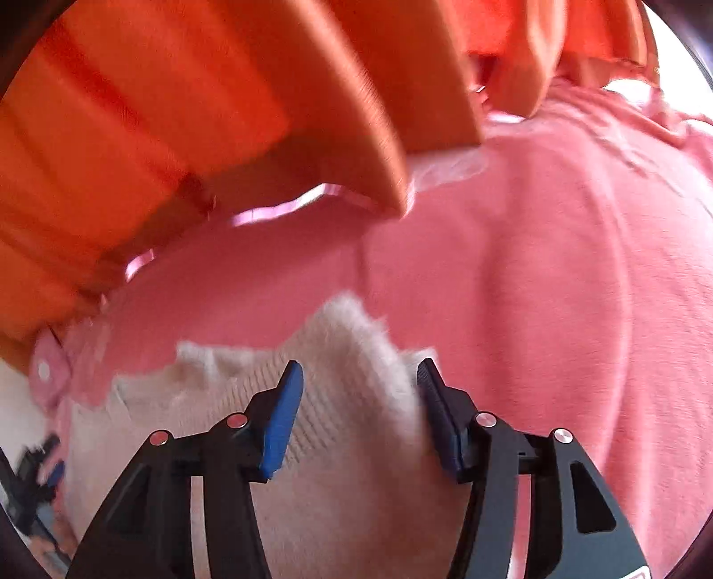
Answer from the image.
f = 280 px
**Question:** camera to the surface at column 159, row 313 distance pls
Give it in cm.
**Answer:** 27.3 cm

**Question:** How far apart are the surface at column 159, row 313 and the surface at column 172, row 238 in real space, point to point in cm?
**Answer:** 12.7 cm

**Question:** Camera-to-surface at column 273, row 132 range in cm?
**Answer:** 20.3 cm

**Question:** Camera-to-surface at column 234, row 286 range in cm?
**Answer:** 24.2 cm

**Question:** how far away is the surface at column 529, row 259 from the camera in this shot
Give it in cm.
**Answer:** 14.9 cm

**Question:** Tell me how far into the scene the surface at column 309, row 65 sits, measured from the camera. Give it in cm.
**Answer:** 13.4 cm

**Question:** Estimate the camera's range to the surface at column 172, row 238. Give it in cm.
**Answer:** 33.3 cm

